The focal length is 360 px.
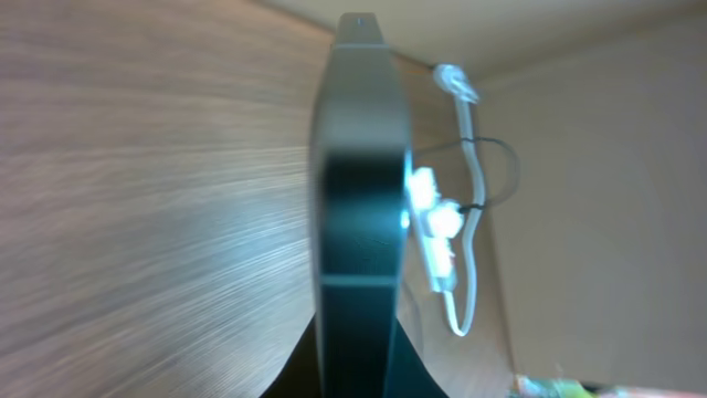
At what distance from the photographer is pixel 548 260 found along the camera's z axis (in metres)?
0.862

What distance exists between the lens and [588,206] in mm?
798

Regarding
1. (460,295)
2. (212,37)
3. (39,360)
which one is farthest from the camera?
(460,295)

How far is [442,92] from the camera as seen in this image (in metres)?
0.736

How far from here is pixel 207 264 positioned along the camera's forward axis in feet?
0.880

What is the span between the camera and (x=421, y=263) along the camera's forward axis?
1.849 ft

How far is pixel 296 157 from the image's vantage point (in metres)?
0.362

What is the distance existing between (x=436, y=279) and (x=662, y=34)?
65.2cm

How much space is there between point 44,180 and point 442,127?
636 millimetres

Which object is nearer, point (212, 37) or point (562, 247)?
point (212, 37)

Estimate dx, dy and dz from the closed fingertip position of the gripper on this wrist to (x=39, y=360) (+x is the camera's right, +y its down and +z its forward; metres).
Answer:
(-0.164, 0.050, 0.090)

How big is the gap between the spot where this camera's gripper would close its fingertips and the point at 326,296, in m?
0.046

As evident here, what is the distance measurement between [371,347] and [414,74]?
63.0cm

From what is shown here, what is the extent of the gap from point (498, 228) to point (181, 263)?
2.720 feet

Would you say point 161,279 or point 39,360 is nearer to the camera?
point 39,360

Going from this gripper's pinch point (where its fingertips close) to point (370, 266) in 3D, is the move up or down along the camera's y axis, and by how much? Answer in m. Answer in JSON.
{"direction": "up", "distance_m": 0.024}

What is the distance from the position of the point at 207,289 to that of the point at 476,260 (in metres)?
0.646

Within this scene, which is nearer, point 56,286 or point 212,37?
point 56,286

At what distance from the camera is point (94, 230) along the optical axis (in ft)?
0.694

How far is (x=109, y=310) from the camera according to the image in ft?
0.700

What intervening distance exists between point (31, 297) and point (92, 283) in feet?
0.089

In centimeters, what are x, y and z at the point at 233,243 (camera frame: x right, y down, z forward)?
(-9.7, 3.5, 28.9)

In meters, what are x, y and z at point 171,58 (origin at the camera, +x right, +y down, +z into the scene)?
(-0.135, -0.105, 0.264)

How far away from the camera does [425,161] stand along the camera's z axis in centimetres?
62.1

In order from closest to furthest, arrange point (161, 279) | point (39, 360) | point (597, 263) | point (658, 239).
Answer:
point (39, 360) < point (161, 279) < point (658, 239) < point (597, 263)

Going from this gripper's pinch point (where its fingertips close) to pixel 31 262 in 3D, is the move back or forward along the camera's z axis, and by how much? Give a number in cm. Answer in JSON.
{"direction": "forward", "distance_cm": 9.2}

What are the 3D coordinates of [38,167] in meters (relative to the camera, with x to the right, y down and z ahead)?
(-0.173, -0.018, 0.193)
